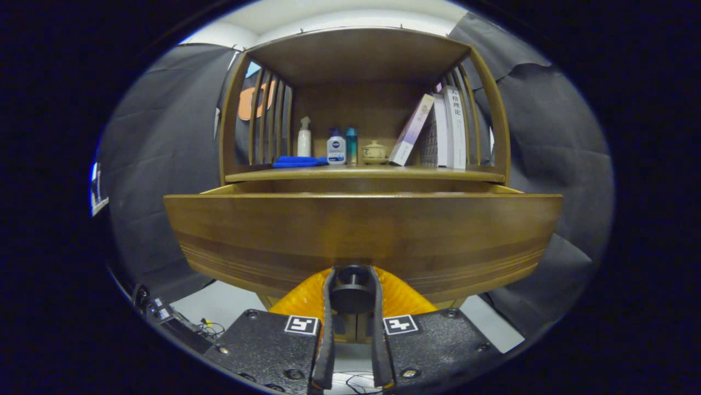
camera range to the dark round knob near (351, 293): 97 millimeters.
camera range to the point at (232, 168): 293 millimeters.
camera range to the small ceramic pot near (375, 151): 501 millimeters.
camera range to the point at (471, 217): 129 millimeters.
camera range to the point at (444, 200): 127 millimeters.
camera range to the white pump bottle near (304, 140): 537 millimeters.
